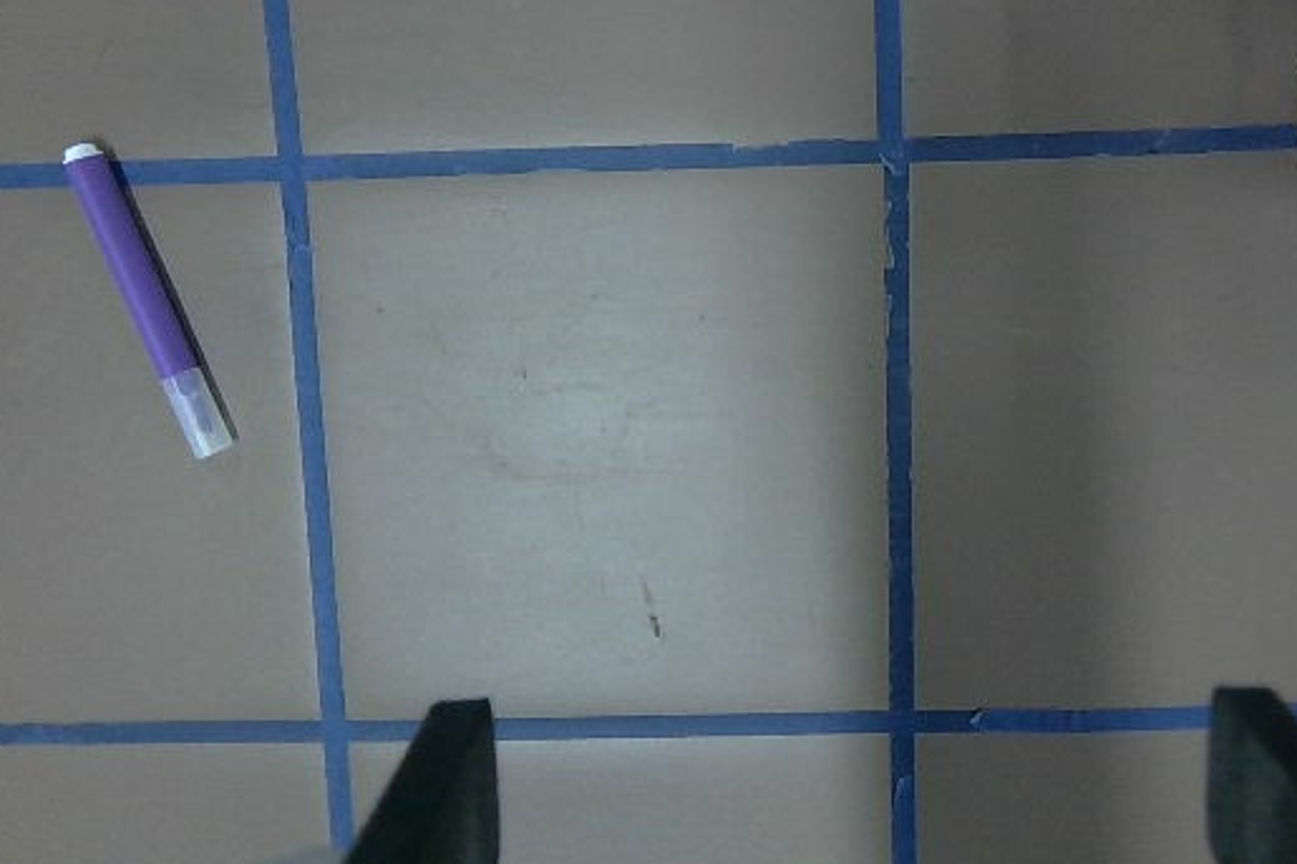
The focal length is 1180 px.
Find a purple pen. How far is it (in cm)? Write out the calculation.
Pixel: (144, 295)
Opposite edges: (77, 144), (215, 452)
Span in the image = √((215 − 77)² + (452 − 144)²) = 338 px
Actual span ≈ 13.6 cm
Distance from the camera = focal length × actual span ÷ span in the image = 1180 × 13.6 ÷ 338 = 47.5 cm
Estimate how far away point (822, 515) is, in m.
0.491
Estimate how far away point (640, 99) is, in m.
0.461
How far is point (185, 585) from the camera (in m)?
0.506
